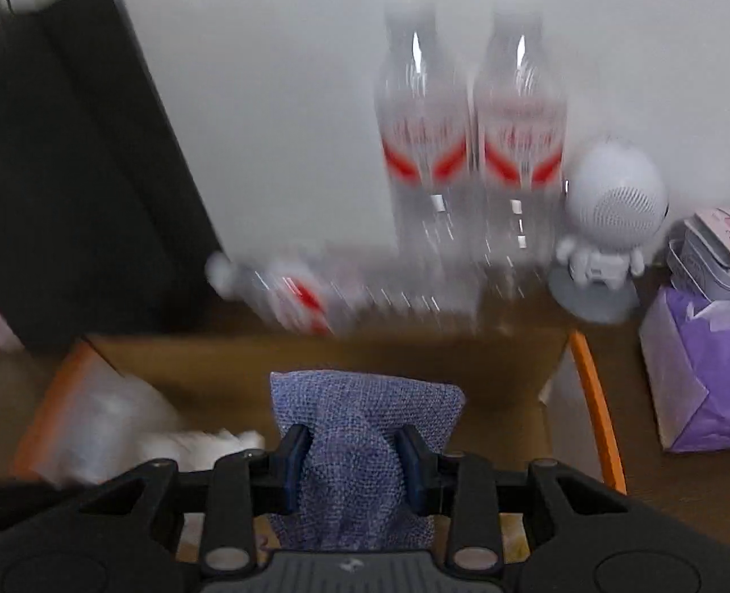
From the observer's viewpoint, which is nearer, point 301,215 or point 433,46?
point 433,46

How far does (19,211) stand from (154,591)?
1.102 feet

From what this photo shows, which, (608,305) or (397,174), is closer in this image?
(397,174)

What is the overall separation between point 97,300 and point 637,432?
0.417m

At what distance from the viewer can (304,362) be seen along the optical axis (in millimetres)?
247

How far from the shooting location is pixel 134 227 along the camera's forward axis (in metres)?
0.281

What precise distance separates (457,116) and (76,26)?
0.885 feet

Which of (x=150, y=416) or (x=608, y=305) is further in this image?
(x=608, y=305)

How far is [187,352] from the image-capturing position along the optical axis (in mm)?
255

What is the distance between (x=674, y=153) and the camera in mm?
264

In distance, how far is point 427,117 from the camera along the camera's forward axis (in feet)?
0.790

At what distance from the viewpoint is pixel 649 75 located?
0.754 ft

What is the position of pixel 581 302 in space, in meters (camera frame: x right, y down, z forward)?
(0.175, 0.002, 0.311)

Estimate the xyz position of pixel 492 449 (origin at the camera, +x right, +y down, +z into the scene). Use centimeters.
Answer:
(7.9, 9.3, 24.0)

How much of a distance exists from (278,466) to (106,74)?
0.301 m

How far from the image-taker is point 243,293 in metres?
0.327

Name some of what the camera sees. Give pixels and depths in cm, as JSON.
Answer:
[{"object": "purple cloth", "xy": [364, 437], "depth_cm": 12.1}, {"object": "cardboard box", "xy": [588, 380], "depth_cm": 18.5}]

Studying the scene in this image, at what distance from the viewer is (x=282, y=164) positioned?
338mm
